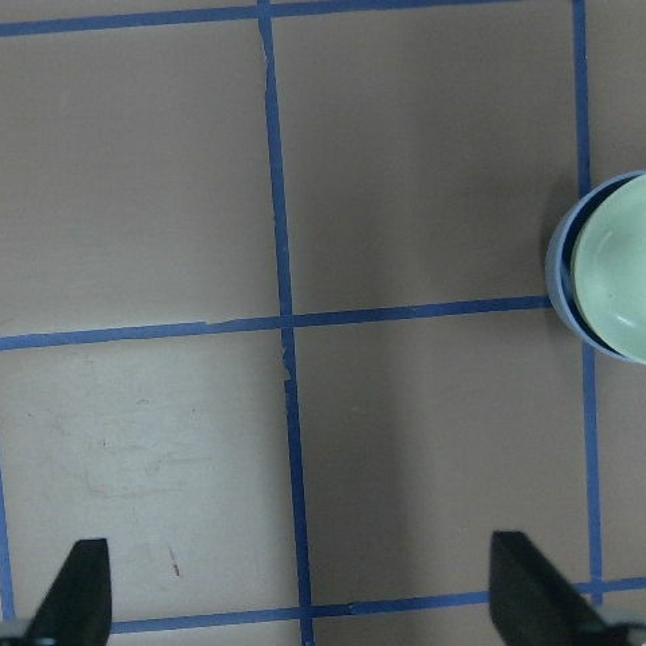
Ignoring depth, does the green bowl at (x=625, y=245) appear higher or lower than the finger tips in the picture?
higher
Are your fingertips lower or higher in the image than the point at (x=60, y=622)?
higher
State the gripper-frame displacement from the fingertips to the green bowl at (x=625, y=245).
27.3cm to the right, 8.2cm up, 32.8cm forward
